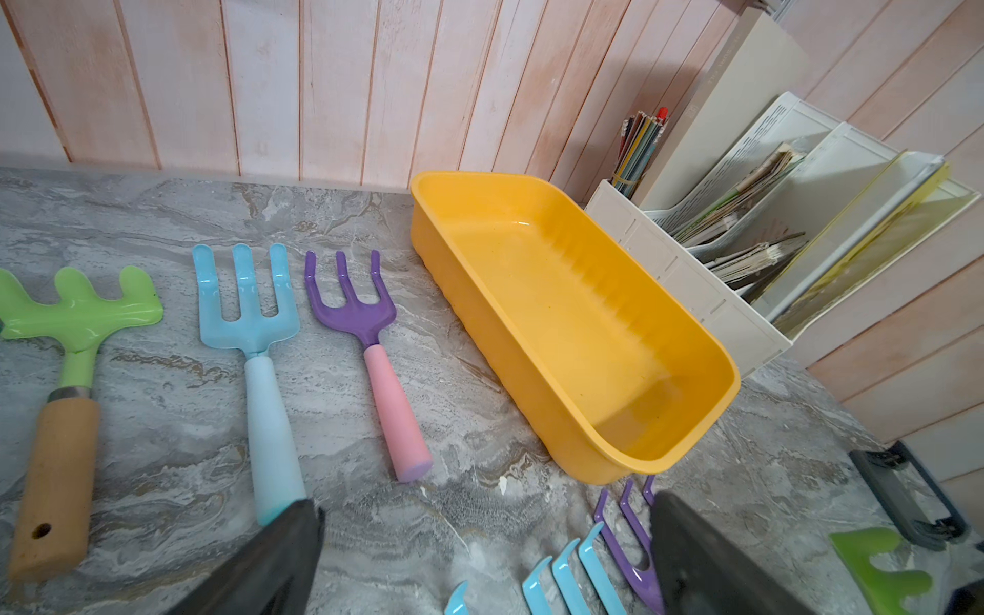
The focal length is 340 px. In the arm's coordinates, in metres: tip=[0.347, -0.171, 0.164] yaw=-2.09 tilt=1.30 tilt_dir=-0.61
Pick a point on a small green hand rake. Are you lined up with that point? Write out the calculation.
Small green hand rake: at (80, 321)
Where the gripper would land, going straight down: (394, 609)
Gap right in the image ~ -0.227 m
Gap up in the image ~ 0.123 m
Image right, in the arm's axes = (cos(yaw), sin(yaw)) = (cos(-2.09), sin(-2.09)) = (-0.496, -0.868)
Image up, in the arm's axes = (-sin(yaw), cos(yaw)) = (0.868, -0.496)
Move = gap right * image right + gap up * image up = -0.227 * (-0.496, -0.868) + 0.123 * (0.868, -0.496) = (0.219, 0.136) m
Goal = tip + move = (0.347, -0.171) + (0.219, 0.136) = (0.566, -0.035) m
Length of the move = sqrt(0.219**2 + 0.136**2) = 0.258 m
Lined up (within 0.02 m)? 0.258 >= 0.02, so no
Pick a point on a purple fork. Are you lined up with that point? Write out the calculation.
Purple fork: at (360, 319)
Where the gripper would land, going straight down: (394, 609)
Gap right in the image ~ -0.067 m
Gap up in the image ~ 0.186 m
Image right, in the arm's axes = (cos(yaw), sin(yaw)) = (cos(-2.09), sin(-2.09)) = (-0.496, -0.868)
Image up, in the arm's axes = (-sin(yaw), cos(yaw)) = (0.868, -0.496)
Move = gap right * image right + gap up * image up = -0.067 * (-0.496, -0.868) + 0.186 * (0.868, -0.496) = (0.195, -0.034) m
Goal = tip + move = (0.347, -0.171) + (0.195, -0.034) = (0.542, -0.205) m
Length of the move = sqrt(0.195**2 + (-0.034)**2) = 0.198 m
Lined up (within 0.02 m)? 0.198 >= 0.02, so no
